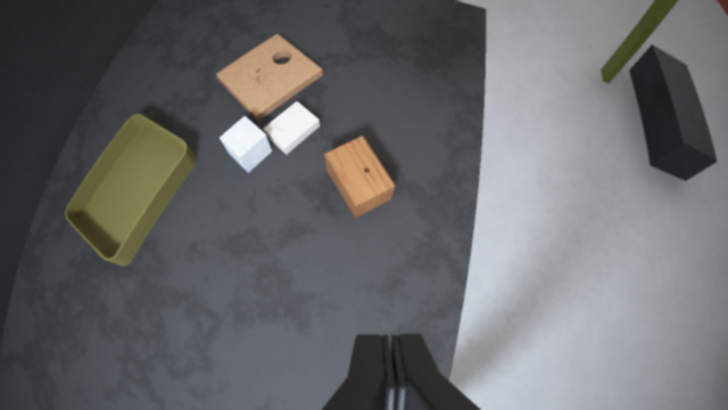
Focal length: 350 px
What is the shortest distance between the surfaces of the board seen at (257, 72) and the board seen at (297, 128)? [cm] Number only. 2.5
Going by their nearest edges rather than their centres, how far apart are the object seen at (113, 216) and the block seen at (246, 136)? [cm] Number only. 5.3
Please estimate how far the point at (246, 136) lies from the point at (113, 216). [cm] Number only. 24.8
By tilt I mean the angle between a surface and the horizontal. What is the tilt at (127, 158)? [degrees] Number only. 1
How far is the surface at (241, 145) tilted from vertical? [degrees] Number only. 89
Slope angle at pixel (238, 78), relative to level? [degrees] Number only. 0
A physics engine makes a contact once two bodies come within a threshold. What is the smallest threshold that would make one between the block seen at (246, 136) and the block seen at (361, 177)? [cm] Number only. 8.5
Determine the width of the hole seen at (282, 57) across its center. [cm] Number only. 3.2
